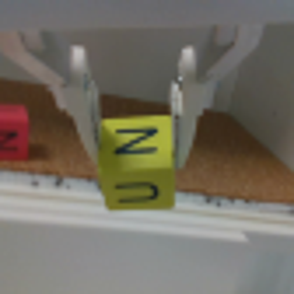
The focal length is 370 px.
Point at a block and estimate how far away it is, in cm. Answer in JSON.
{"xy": [134, 169], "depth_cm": 16.7}
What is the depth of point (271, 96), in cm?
45.9
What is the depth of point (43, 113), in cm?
42.7
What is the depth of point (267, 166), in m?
0.385
